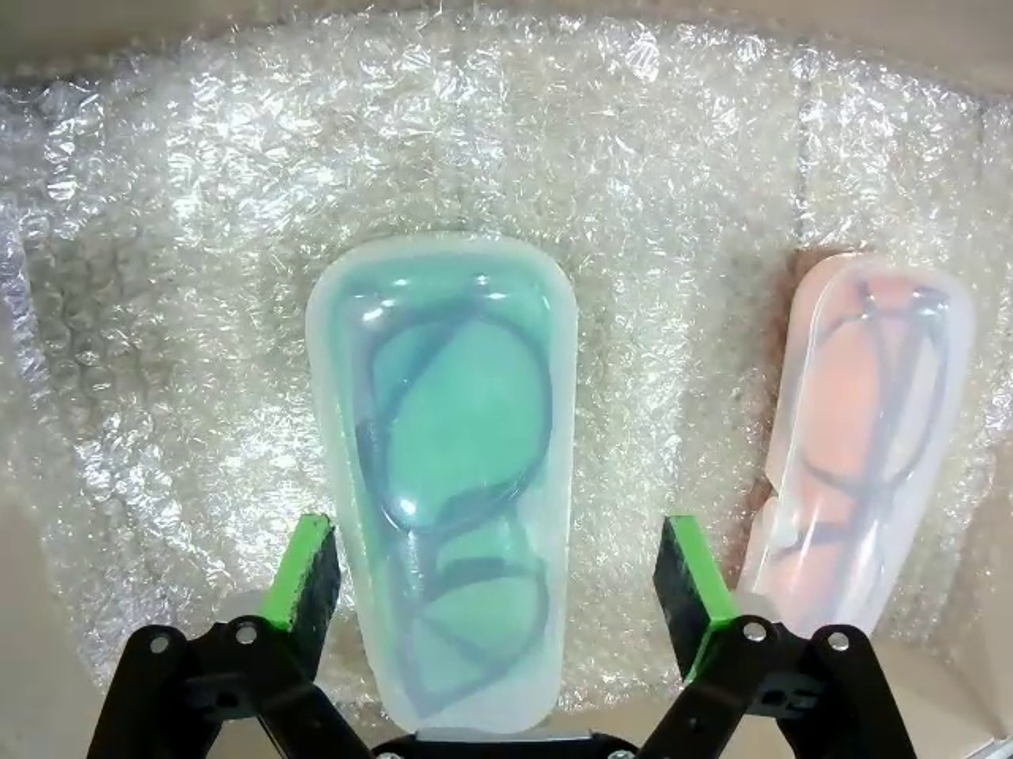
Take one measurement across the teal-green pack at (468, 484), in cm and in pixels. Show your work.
Physical span ≈ 6.9 cm
Opposite edges: (331, 484), (570, 484)
Span in the image = 570 - 331 = 239 px
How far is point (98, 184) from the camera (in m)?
0.127
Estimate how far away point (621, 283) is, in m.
0.149
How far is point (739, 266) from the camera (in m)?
0.149
